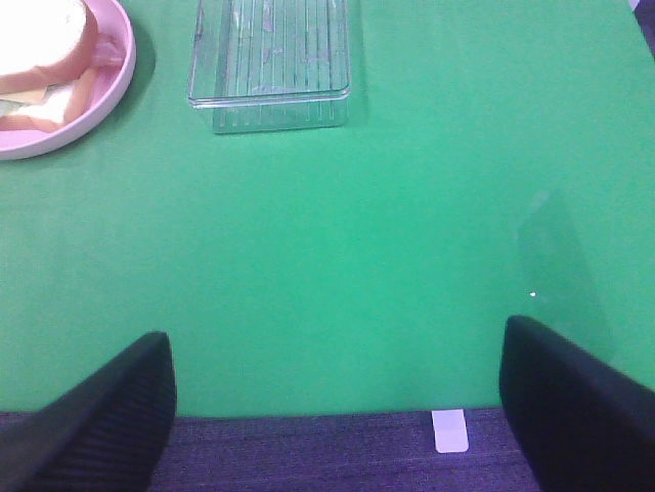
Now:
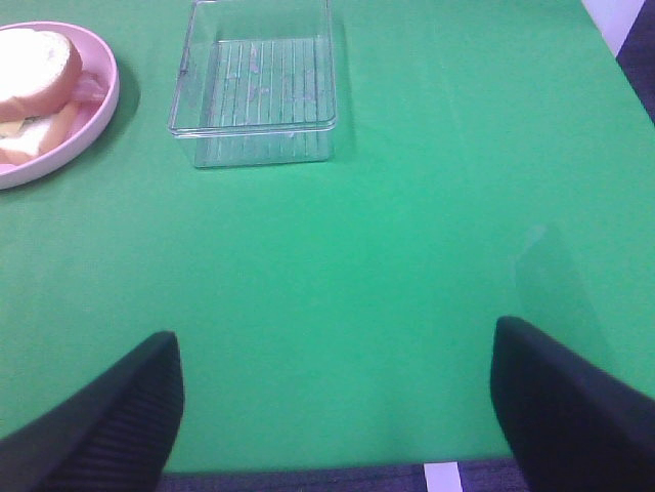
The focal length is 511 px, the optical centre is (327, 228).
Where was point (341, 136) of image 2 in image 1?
[354, 100]
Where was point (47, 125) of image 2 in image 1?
[69, 92]
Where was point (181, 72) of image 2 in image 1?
[196, 36]
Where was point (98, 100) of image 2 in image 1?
[116, 64]
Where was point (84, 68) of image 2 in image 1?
[100, 30]
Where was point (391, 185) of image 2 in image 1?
[402, 150]
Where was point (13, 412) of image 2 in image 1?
[64, 364]
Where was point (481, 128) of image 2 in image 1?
[493, 90]
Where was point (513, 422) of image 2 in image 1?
on the gripper
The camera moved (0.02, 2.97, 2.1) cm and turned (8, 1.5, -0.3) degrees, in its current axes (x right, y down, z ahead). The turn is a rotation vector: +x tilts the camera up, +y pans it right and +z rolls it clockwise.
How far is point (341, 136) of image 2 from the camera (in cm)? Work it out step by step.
Match in image 1: (354, 100)
Lens distortion: small
Corrected for the turn = (354, 100) rotated by (-8, -1.5, 0.3) degrees = (341, 174)
Shift in y = 174 - 136 = 38 px
Pixels from centre = 174 - 228 = -54 px
Depth = (focal length * move down - pixels from centre * move ahead) / shift = (511 * 2.97 - (-54) * 2.1) / 38 = (1517.67 - (-113.4)) / 38 = 1631.07 / 38 = 42.9 cm
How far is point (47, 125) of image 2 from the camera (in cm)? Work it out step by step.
Match in image 1: (69, 92)
Lens distortion: small
Corrected for the turn = (69, 92) rotated by (-8, -1.5, 0.3) degrees = (60, 163)
Shift in y = 163 - 125 = 38 px
Pixels from centre = 163 - 228 = -65 px
Depth = (focal length * move down - pixels from centre * move ahead) / shift = (511 * 2.97 - (-65) * 2.1) / 38 = (1517.67 - (-136.5)) / 38 = 1654.17 / 38 = 43.5 cm
